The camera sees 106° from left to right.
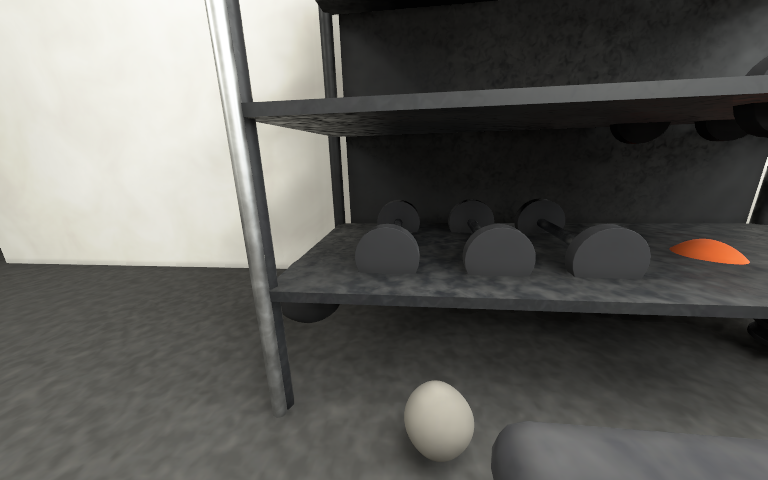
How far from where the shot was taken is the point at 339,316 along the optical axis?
52.24 inches

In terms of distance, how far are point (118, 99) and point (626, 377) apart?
2.770 metres

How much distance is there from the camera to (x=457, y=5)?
45.54 inches

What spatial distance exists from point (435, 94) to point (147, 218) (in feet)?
7.061

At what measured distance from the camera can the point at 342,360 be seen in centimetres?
104.1

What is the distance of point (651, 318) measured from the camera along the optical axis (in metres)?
1.244

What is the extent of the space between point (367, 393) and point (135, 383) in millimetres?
765

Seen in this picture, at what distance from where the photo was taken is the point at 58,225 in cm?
203.0

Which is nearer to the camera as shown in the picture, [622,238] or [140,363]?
[622,238]

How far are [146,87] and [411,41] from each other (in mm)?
1559

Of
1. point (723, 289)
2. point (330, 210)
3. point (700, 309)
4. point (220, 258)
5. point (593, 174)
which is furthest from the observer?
point (220, 258)

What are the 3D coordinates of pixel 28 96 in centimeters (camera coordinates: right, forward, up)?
(-217.0, 179.2, 87.6)

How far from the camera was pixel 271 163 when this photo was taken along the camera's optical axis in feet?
5.674

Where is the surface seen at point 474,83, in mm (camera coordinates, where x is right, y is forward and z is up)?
(378, 1225, 653)

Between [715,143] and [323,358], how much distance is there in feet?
5.771

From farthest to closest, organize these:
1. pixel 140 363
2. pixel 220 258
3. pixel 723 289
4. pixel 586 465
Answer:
pixel 220 258, pixel 140 363, pixel 723 289, pixel 586 465

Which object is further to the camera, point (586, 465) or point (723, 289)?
point (723, 289)

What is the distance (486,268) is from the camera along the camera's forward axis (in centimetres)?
78.1

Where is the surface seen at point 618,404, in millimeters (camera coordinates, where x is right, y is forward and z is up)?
(664, 831, -466)

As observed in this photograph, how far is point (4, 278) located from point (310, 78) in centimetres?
234.3

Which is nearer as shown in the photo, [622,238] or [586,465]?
[586,465]

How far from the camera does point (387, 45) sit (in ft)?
4.017

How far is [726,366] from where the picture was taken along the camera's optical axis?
0.962 meters
